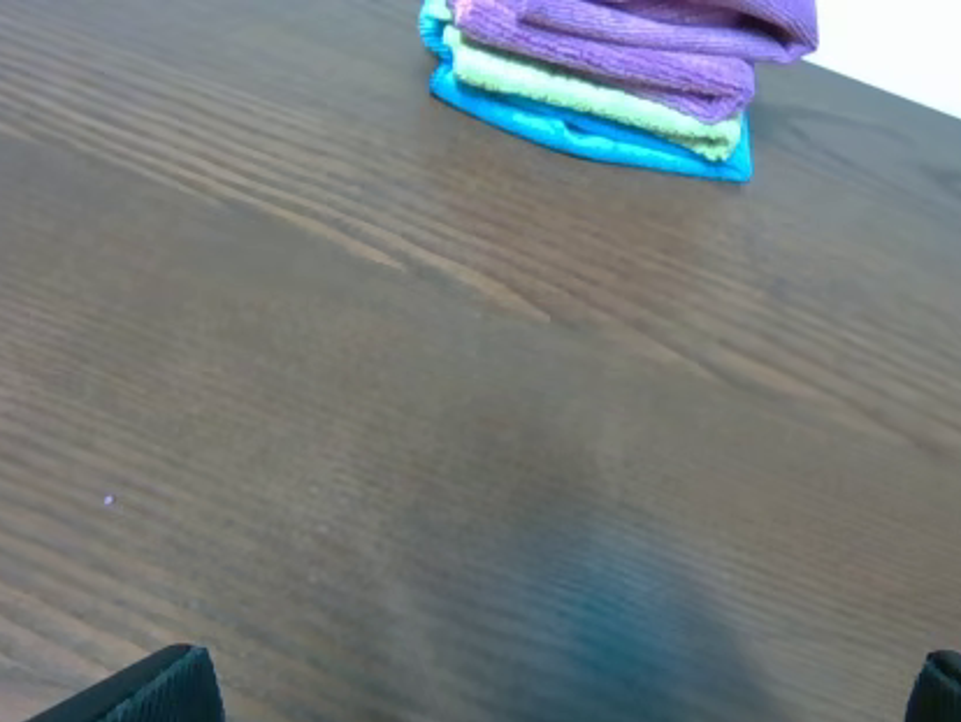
- Looking at this image, is the green cloth at [490, 70] placed to the right or the left of the purple cloth at [672, 47]?
= left
- With respect to the green cloth at [490, 70], what is the relative position of the blue cloth at [600, 140] along the camera's left/right, up/down and forward/back axes? (in millimetres) Count right and up and forward as positive.
= 53, -25, 22
